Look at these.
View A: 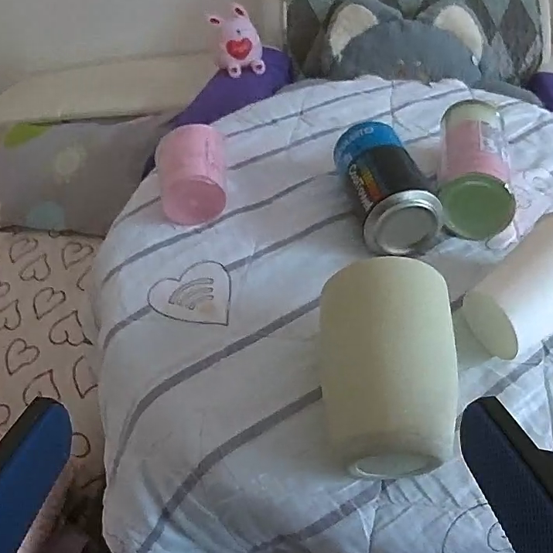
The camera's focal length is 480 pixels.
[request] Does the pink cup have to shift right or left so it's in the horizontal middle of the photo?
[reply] right
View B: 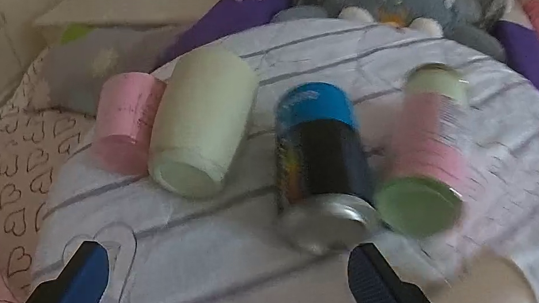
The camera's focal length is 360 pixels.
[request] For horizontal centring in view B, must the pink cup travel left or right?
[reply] right
